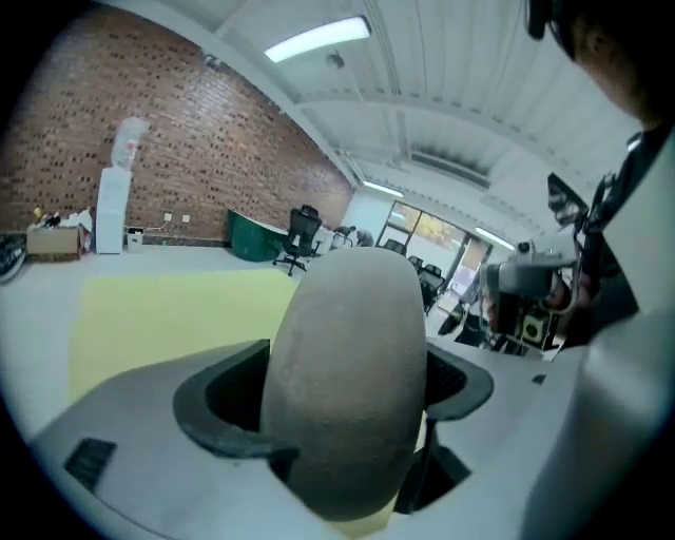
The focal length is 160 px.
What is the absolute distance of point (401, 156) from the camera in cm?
267.4

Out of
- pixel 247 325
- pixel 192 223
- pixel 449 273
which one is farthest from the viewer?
pixel 449 273

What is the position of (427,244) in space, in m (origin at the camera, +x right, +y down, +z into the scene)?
(2.978, -0.741, 4.906)

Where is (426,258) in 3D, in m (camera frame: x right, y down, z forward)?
(2.969, -0.247, 4.981)

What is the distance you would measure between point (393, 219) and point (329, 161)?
283.1cm

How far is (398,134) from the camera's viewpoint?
2.17 meters

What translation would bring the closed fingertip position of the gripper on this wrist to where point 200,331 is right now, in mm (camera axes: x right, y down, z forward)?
(-268, 71, 122)

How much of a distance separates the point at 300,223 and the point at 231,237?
1072 mm

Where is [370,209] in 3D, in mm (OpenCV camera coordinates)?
(1076, -1923, 5140)

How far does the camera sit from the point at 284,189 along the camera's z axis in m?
2.81

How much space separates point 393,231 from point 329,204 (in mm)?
2351

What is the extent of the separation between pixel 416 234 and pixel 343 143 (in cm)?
357.0

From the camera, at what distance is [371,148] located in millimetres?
2935

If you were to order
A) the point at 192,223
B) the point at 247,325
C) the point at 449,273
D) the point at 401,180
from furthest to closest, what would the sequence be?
the point at 449,273 > the point at 401,180 > the point at 192,223 > the point at 247,325

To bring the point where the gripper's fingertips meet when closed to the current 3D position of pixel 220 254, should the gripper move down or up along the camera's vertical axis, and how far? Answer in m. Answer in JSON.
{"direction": "up", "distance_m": 0.225}

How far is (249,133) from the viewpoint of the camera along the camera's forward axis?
171.8cm

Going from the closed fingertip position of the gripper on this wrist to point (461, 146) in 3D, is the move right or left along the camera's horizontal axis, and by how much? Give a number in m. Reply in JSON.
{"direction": "right", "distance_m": 1.832}

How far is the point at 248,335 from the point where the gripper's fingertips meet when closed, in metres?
0.28

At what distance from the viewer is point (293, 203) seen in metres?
3.21

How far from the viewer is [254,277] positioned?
50.6cm

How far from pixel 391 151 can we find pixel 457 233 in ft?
11.61

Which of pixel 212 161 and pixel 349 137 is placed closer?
pixel 212 161

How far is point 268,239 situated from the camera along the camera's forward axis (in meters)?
2.35

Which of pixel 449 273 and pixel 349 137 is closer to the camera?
pixel 349 137

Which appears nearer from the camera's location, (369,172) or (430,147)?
(430,147)

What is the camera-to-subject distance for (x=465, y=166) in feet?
6.70

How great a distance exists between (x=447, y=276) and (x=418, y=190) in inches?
118.18
